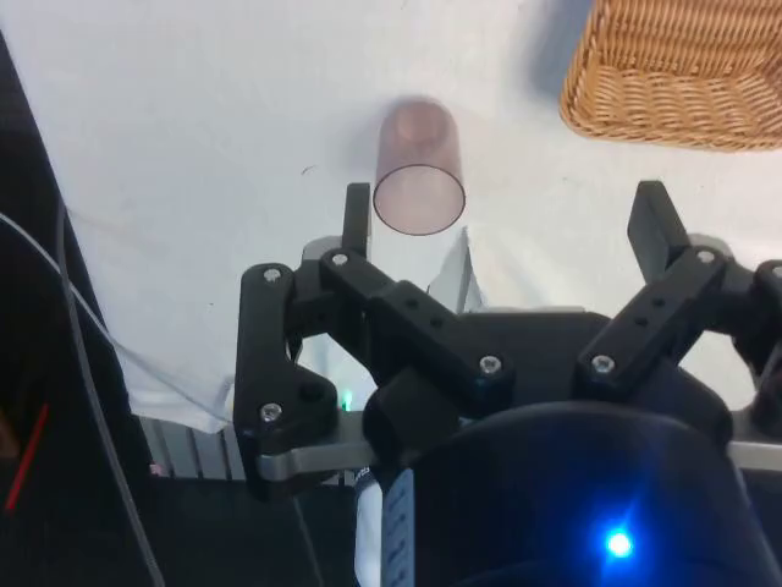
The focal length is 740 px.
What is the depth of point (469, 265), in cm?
71.3
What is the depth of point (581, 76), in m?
0.510
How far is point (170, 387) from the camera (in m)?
0.903
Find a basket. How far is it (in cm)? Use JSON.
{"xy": [683, 86], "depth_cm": 56.0}
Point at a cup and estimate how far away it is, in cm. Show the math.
Location: (420, 182)
Edge pixels: (376, 166), (461, 166)
Span in pixels = 461 - 376 = 85 px
Actual span ≈ 6.2 cm
Distance = focal length × actual span / span in pixels = 740 × 6.2 / 85 = 54.0 cm
